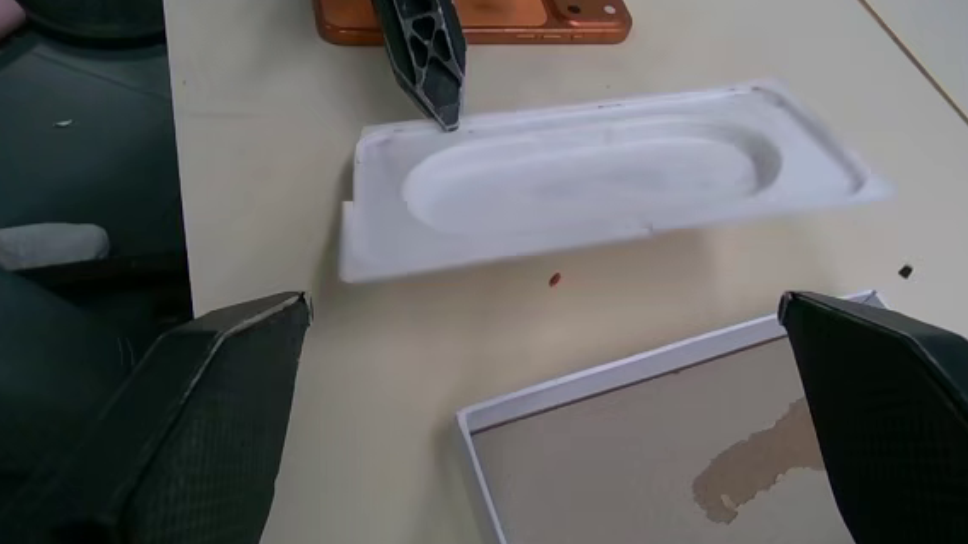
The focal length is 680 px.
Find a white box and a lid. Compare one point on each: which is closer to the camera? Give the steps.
White box: pixel (553, 394), depth: about 21.9 cm
Lid: pixel (534, 181), depth: about 25.2 cm
Depths: 21.9 < 25.2
Answer: white box
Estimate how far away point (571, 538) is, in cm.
19.9
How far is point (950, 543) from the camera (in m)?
0.064
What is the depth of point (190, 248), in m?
0.233
